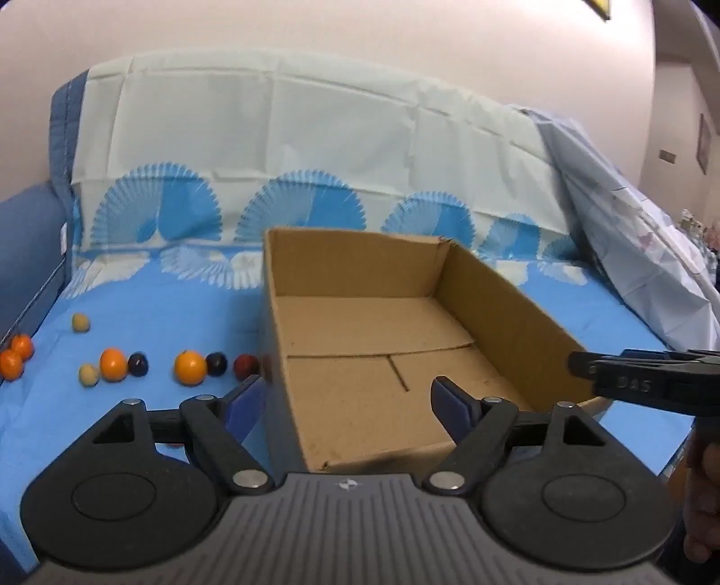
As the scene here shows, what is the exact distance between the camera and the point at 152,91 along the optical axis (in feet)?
1.53

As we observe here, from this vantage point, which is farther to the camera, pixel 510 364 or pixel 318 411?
pixel 510 364

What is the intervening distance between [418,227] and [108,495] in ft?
2.54

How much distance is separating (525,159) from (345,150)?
0.55 metres

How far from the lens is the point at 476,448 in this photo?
2.80 inches

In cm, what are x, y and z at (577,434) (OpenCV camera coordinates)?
(6.5, 3.8, 7.5)

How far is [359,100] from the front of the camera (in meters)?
0.62

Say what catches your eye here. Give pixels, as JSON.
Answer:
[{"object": "blue cushion", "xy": [27, 252]}]

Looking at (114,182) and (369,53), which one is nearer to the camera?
(114,182)

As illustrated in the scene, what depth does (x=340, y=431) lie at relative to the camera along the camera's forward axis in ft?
0.99

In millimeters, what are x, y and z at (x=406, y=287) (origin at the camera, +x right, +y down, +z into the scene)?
(85, -21, 519)

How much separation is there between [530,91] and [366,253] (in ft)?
3.24

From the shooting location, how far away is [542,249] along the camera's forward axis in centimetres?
94.4

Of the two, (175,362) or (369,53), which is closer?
(175,362)

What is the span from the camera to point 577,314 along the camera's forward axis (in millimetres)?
652

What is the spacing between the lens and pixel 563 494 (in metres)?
0.05

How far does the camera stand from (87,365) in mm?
291

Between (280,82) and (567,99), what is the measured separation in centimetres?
112.5
